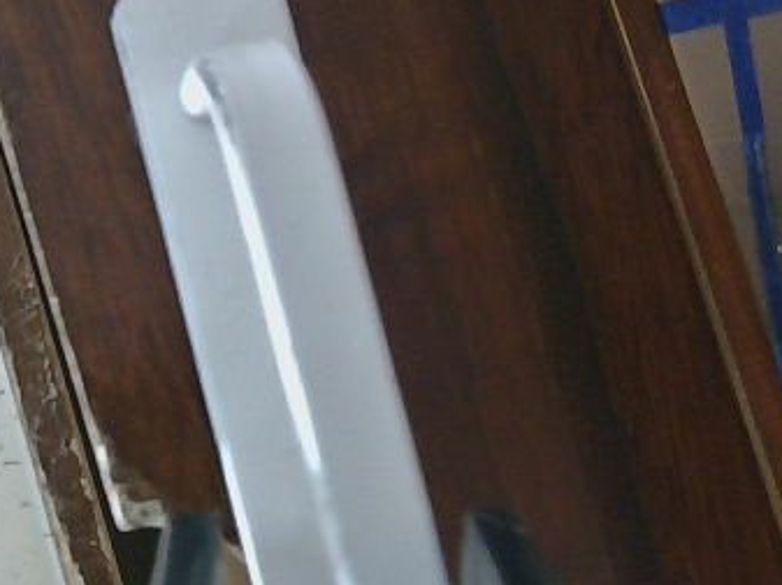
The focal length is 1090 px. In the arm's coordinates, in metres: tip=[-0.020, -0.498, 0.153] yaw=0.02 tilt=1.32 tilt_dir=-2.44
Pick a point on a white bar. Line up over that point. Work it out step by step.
White bar: at (233, 133)
Spot straight below the gripper: (342, 550)
Offset right in the picture ≈ -0.042 m
Offset up in the picture ≈ 0.046 m
Picture right, in the arm's axes = (cos(yaw), sin(yaw)) = (cos(0.02), sin(0.02)) = (1.000, 0.020)
Picture up, in the arm's axes = (-sin(yaw), cos(yaw)) = (-0.020, 1.000)
Move = offset right × picture right + offset up × picture up = -0.042 × (1.000, 0.020) + 0.046 × (-0.020, 1.000) = (-0.043, 0.045) m
Target = tip + move = (-0.020, -0.498) + (-0.043, 0.045) = (-0.063, -0.453) m
Distance to move = √((-0.043)² + 0.045²) = 0.062 m
Lined up to begin with (within 0.02 m)? 0.062 ≥ 0.02, so no
